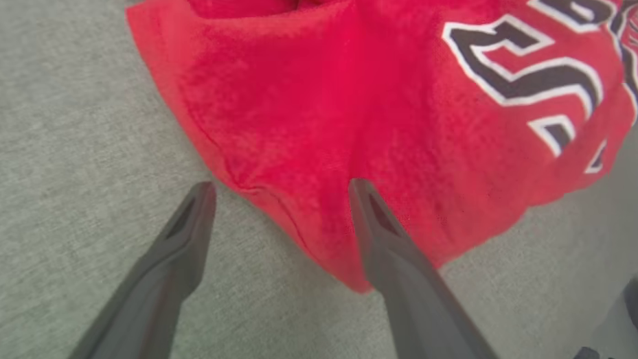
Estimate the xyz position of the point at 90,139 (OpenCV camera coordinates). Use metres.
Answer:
(-0.090, -0.016, 0.125)

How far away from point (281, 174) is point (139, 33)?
72mm

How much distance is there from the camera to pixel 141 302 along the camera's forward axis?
0.063 m

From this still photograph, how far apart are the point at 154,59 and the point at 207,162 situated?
0.041m

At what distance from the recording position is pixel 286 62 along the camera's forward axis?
0.395 ft

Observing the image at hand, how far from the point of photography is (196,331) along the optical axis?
123 mm

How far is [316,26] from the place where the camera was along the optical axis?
122mm

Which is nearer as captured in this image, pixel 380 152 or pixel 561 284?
pixel 380 152

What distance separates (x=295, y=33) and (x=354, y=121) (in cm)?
4.0

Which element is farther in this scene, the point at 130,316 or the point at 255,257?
the point at 255,257

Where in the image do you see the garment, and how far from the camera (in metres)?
(306, 88), 0.127 metres

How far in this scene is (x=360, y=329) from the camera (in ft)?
0.482

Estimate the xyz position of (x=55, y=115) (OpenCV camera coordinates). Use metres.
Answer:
(-0.104, -0.025, 0.123)

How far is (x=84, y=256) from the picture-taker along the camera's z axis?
11.5cm

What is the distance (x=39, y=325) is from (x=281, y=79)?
0.391ft

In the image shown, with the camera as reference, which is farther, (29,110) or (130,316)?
(29,110)

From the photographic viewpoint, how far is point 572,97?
0.316 ft

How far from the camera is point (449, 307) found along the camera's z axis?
0.218ft
